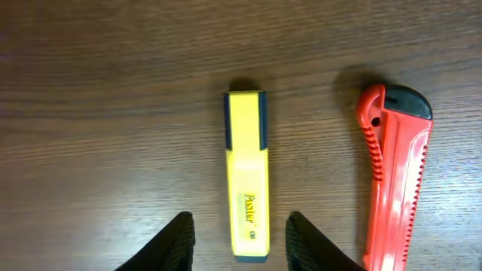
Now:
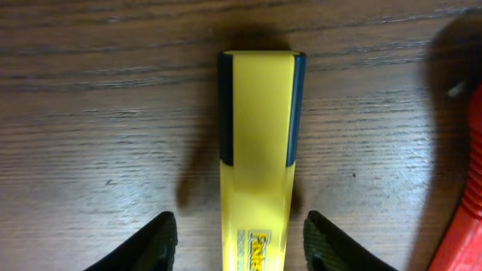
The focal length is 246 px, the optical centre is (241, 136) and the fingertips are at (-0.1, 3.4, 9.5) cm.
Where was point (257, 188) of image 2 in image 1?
[246, 164]
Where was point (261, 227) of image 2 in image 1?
[251, 190]
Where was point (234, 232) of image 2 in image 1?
[235, 195]
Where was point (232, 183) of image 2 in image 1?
[232, 161]
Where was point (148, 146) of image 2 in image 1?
[186, 144]
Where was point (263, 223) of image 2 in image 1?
[251, 187]
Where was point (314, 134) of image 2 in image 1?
[279, 134]
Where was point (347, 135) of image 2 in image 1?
[298, 134]
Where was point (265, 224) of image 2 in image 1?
[253, 187]
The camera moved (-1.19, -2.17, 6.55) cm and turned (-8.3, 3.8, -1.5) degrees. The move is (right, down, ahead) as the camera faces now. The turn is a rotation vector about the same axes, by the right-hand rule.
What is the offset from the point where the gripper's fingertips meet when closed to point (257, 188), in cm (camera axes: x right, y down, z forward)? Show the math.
Same point in image 1: (246, 164)
Lens distortion: small
Corrected for the turn = (246, 164) rotated by (8.3, -3.8, 1.5) degrees = (229, 128)
Disparity in y = 128 - 188 = -60 px
Pixels from centre = 128 - 136 = -8 px
Depth = (focal length · move down - pixels from centre · move ahead) / disparity = (246 · (-2.17) - (-8) · 6.55) / (-60) = (-533.82 - (-52.4)) / (-60) = -481.42 / (-60) = 8.0 cm
Right of the camera = (x - centre x) · depth / focal length = (257 - 241) · 8.0 / 246 = 0.5 cm
Down from the camera = (y - centre y) · depth / focal length = (188 - 136) · 8.0 / 246 = 1.7 cm
Offset = (right, down, depth) - fingertips = (0.5, 1.7, 8.0) - (-0.1, 3.4, 9.5) = (0.6, -1.7, -1.5) cm
Is that point where the fingertips would close? no
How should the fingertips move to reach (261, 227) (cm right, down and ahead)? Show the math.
Same point in image 1: (251, 190)
Lens distortion: small
Corrected for the turn = (251, 190) rotated by (8.3, -3.8, 1.5) degrees = (234, 154)
Disparity in y = 154 - 227 = -73 px
Pixels from centre = 154 - 136 = 18 px
Depth = (focal length · move down - pixels from centre · move ahead) / disparity = (246 · (-2.17) - 18 · 6.55) / (-73) = (-533.82 - 117.9) / (-73) = -651.72 / (-73) = 8.9 cm
Right of the camera = (x - centre x) · depth / focal length = (261 - 241) · 8.9 / 246 = 0.7 cm
Down from the camera = (y - centre y) · depth / focal length = (227 - 136) · 8.9 / 246 = 3.3 cm
Offset = (right, down, depth) - fingertips = (0.7, 3.3, 8.9) - (-0.1, 3.4, 9.5) = (0.8, -0.1, -0.6) cm
Is that point where the fingertips would close? yes
